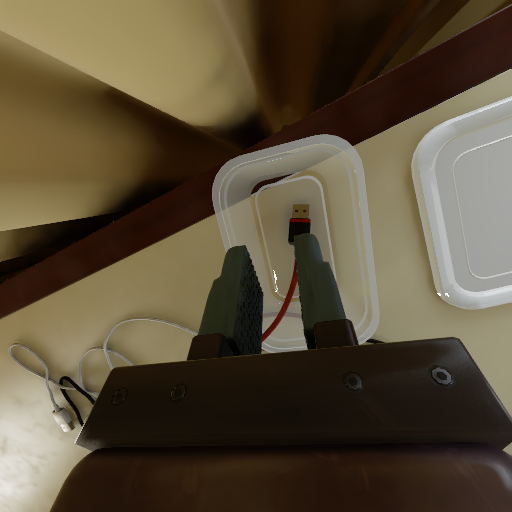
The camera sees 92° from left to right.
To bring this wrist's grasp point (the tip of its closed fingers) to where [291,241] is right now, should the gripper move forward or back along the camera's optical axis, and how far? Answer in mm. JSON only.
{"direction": "forward", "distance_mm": 46}

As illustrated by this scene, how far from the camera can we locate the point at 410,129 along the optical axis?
0.550 ft

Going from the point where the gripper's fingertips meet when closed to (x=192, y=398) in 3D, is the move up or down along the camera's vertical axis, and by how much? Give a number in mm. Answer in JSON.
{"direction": "down", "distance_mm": 29}

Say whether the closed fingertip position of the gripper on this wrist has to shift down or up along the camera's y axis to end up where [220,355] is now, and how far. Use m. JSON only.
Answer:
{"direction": "down", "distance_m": 0.024}

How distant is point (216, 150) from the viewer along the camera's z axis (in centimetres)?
50.4

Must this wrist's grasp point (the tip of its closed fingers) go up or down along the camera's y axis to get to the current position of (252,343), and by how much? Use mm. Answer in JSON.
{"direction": "down", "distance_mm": 30}

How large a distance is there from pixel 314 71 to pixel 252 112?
0.19 metres

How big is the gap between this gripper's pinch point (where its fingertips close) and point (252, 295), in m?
0.02

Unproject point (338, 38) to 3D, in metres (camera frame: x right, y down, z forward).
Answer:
(0.084, -0.222, 0.252)

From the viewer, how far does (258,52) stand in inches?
12.00

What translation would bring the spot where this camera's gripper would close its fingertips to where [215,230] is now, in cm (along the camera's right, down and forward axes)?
(-4.5, -2.8, 7.7)

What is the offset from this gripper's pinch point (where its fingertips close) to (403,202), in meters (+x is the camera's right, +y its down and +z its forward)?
(0.097, -0.046, 0.050)

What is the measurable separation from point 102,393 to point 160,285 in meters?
0.17

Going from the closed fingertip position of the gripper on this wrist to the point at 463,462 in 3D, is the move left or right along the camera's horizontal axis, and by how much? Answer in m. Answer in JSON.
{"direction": "right", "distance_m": 0.024}

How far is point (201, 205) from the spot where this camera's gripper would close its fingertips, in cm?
10.4

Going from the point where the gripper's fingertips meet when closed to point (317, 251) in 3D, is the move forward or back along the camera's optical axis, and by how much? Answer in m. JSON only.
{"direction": "back", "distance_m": 0.027}

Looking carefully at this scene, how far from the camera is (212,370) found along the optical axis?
6.6cm

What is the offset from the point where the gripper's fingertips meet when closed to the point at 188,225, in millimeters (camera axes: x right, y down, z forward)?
(-68, -32, 80)

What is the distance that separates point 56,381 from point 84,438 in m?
0.32

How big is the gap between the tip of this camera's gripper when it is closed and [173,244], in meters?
0.12
